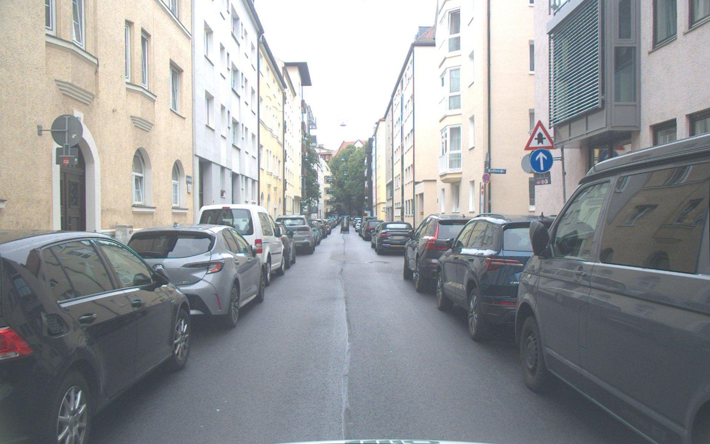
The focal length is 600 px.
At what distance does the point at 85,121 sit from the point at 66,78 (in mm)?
1488

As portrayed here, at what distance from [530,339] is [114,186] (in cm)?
1230

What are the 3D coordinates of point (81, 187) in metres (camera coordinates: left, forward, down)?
(6.43, 13.72, -0.68)

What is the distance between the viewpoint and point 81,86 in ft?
42.3

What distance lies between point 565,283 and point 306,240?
22.4m

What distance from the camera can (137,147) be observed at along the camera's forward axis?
16875 millimetres

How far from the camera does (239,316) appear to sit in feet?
27.9

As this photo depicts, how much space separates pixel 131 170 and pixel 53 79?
182 inches

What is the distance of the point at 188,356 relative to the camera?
6.23 m

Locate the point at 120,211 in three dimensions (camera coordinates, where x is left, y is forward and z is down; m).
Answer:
(6.23, 15.49, -0.16)

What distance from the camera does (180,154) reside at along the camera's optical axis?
21269 millimetres

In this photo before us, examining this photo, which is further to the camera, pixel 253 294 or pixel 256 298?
pixel 256 298

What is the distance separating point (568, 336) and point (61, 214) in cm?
1129

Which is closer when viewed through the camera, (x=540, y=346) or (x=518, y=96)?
(x=540, y=346)

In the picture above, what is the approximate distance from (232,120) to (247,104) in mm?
5475

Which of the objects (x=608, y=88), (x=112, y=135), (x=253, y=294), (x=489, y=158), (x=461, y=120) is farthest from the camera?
(x=461, y=120)

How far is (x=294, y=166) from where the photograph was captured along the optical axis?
71.0 m

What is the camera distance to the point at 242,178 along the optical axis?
3384cm

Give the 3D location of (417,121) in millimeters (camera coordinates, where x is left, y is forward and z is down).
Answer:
(-4528, 47539, -7318)

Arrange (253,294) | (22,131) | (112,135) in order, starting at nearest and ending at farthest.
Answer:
(253,294) < (22,131) < (112,135)

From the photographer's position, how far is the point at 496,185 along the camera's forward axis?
25.2m

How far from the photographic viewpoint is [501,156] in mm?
25205
